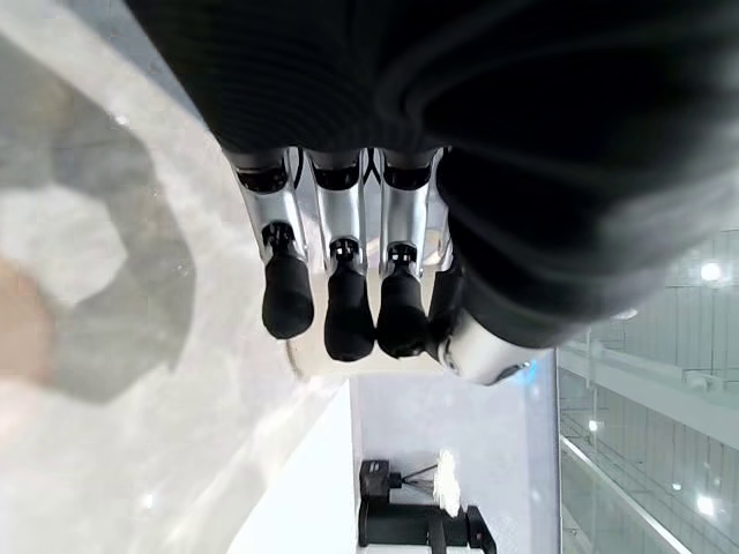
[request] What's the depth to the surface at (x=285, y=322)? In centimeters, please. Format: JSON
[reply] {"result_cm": 11.4}
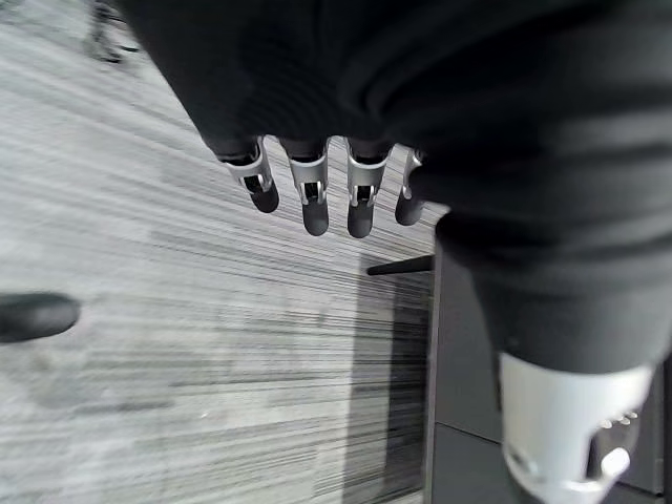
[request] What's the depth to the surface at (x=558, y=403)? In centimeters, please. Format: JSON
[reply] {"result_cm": 6.9}
